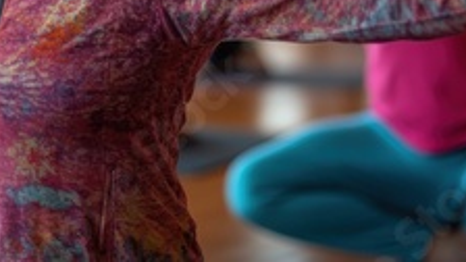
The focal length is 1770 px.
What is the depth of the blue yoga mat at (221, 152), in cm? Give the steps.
Endpoints: (179, 150), (269, 138)
Actual size ≈ 28.8 cm
Size in pixels = √((269 - 179)² + (150 - 138)²) = 91 px
Depth = focal length × actual size / size in pixels = 1770 × 28.8 / 91 = 560.2 cm
